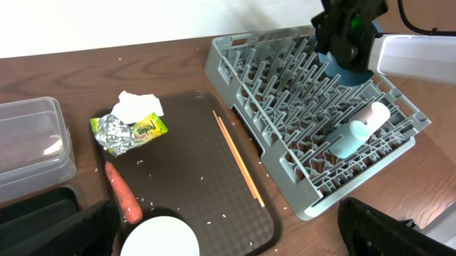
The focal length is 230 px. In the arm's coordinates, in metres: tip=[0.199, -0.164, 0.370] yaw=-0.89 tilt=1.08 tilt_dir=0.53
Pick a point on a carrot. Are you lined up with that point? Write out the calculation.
Carrot: pixel (130, 207)
Where the gripper would land if it went straight down: below the picture
Gap right in the picture ~ -0.080 m
Gap up in the picture ~ 0.089 m
Picture right, in the arm's axes = (cos(yaw), sin(yaw)) = (cos(-0.89), sin(-0.89)) = (0.629, -0.777)
Picture up, in the arm's axes = (-sin(yaw), cos(yaw)) = (0.777, 0.629)
Move = gap right * picture right + gap up * picture up = -0.080 * (0.629, -0.777) + 0.089 * (0.777, 0.629) = (0.019, 0.118) m
Target = tip + move = (0.199, -0.164) + (0.019, 0.118) = (0.218, -0.046) m
Length of the move = sqrt(0.019**2 + 0.118**2) = 0.120 m
Lined up (within 0.02 m)? 0.120 >= 0.02, so no
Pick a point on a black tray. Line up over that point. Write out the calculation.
Black tray: pixel (187, 155)
Where the gripper would land if it went straight down: below the picture
Gap right in the picture ~ 0.010 m
Gap up in the picture ~ 0.217 m
Picture right, in the arm's axes = (cos(yaw), sin(yaw)) = (cos(-0.89), sin(-0.89)) = (0.629, -0.777)
Picture up, in the arm's axes = (-sin(yaw), cos(yaw)) = (0.777, 0.629)
Move = gap right * picture right + gap up * picture up = 0.010 * (0.629, -0.777) + 0.217 * (0.777, 0.629) = (0.175, 0.129) m
Target = tip + move = (0.199, -0.164) + (0.175, 0.129) = (0.374, -0.035) m
Length of the move = sqrt(0.175**2 + 0.129**2) = 0.217 m
Lined up before moving (within 0.02 m)? 0.217 >= 0.02, so no
